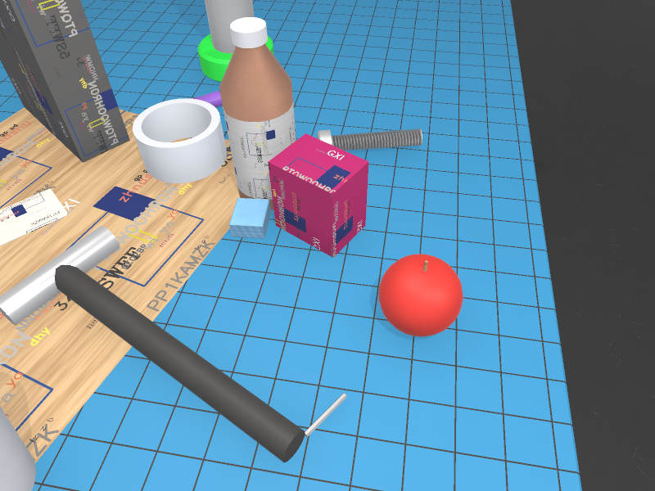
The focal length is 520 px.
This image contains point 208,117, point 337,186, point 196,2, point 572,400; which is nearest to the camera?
point 337,186

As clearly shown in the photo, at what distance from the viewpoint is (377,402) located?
1.304 ft

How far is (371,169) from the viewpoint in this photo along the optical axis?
0.587m

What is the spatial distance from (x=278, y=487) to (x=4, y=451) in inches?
6.78

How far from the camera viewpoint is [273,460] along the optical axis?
36.9cm

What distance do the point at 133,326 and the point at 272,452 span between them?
0.153 metres

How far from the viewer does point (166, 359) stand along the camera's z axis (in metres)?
0.399

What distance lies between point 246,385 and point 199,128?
339mm

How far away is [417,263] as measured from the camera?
0.411 meters

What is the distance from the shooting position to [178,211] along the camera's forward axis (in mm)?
545

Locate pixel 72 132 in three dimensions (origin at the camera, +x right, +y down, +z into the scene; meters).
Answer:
(-0.281, -0.124, 0.575)

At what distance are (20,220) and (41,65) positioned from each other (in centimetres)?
15.7

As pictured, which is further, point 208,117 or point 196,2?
point 196,2

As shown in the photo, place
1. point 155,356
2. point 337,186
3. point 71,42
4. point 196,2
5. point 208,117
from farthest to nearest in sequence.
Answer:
1. point 196,2
2. point 208,117
3. point 71,42
4. point 337,186
5. point 155,356

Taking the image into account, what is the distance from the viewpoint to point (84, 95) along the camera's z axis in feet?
1.845

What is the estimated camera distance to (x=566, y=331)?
147.4cm

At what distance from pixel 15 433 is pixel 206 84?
0.511 m

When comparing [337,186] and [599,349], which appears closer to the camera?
[337,186]

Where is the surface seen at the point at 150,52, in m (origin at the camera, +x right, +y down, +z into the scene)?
(-0.266, -0.289, 0.783)

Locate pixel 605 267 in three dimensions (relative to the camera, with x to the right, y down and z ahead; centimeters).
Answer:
(87.0, 6.8, 163.3)

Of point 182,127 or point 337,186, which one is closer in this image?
point 337,186

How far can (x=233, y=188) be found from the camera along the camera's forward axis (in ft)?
1.864

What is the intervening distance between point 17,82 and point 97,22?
0.281m
